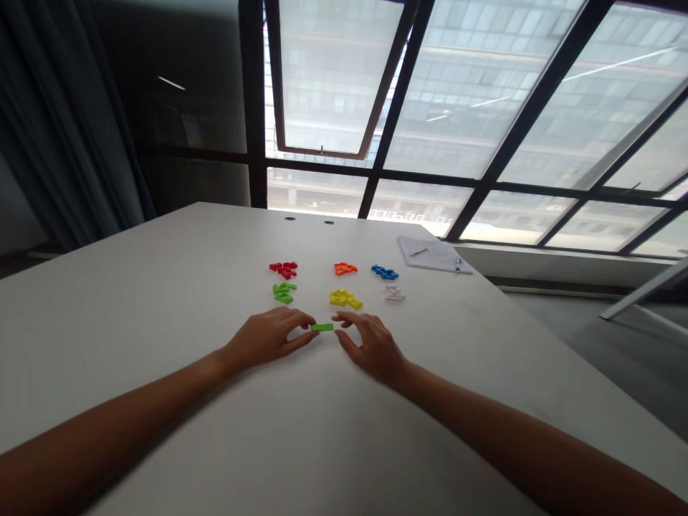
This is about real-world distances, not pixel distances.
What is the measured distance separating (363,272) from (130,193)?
5.949ft

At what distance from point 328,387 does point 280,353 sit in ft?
0.299

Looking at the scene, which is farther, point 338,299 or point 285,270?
point 285,270

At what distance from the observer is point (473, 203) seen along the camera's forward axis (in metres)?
1.905

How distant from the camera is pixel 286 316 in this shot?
13.35 inches

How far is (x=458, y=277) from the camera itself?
75.1cm

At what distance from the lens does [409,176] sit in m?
1.614

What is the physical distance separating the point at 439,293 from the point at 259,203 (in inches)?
59.30

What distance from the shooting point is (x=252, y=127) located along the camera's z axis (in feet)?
4.450

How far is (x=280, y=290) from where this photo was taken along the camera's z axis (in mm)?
526

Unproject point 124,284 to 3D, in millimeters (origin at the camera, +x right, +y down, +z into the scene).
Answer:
(-639, 103, 592)

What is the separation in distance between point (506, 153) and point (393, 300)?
177.8 cm

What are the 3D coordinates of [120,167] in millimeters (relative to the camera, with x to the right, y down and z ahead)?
(-1429, -765, 1293)

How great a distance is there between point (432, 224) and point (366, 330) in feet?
6.711

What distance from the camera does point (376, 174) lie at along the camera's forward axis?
5.049 feet

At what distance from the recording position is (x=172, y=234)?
0.693 metres

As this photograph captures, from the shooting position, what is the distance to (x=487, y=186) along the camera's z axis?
1772 mm

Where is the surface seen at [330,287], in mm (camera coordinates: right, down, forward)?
(-39, 101, 581)

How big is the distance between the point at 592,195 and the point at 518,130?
106.8cm
